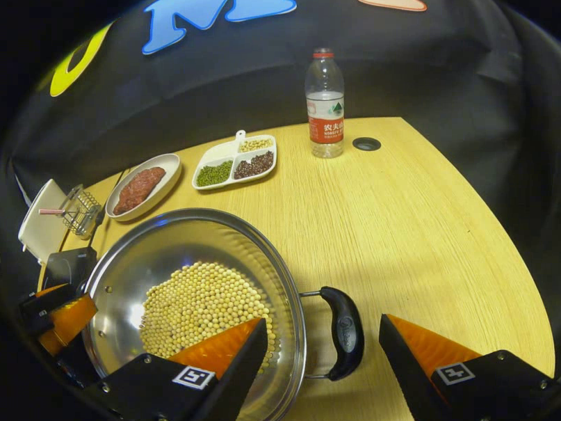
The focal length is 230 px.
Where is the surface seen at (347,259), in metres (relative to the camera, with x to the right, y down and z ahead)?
(0.072, 0.061, 0.227)

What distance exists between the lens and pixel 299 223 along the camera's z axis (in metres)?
0.28

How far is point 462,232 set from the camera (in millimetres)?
211

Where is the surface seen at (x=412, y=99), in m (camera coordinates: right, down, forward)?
(0.303, -0.321, 0.414)

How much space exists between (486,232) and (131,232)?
45.9 centimetres

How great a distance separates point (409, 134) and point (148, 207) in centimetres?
55.8

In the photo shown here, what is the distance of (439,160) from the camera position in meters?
0.32

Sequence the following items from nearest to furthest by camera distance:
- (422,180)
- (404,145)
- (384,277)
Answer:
1. (384,277)
2. (422,180)
3. (404,145)

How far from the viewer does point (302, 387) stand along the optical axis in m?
0.14

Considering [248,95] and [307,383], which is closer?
[307,383]

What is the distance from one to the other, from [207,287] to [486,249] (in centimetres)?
34.9

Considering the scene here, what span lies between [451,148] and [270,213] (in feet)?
1.75

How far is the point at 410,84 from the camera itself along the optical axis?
38.2 centimetres

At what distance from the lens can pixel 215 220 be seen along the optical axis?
0.22 m

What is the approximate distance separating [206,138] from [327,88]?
14.10 inches

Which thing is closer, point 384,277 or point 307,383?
point 307,383

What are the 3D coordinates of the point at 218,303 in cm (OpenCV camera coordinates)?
(-7.3, 11.3, 22.2)

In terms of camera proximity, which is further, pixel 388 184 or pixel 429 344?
pixel 388 184

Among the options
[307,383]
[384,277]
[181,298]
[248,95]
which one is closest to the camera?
[307,383]

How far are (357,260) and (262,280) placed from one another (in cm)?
10.4

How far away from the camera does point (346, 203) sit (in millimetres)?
290

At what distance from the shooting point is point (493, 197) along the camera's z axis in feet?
1.50

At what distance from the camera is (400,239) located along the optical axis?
0.752 feet
